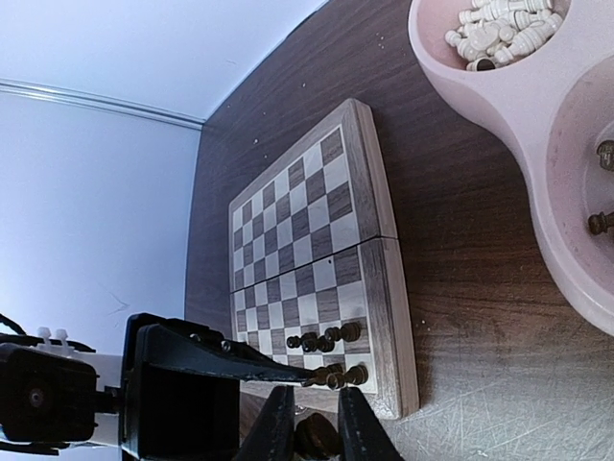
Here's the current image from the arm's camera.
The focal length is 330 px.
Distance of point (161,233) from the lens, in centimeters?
Estimated at 78.8 cm.
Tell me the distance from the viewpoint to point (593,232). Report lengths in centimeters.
The depth is 12.7 cm.
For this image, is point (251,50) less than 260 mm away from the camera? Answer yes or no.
no
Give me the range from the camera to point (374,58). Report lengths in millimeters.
Roughly 311 mm.
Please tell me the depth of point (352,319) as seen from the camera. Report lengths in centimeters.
About 26.0 cm.
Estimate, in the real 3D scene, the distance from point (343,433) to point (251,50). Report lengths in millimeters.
My estimate is 653 mm.
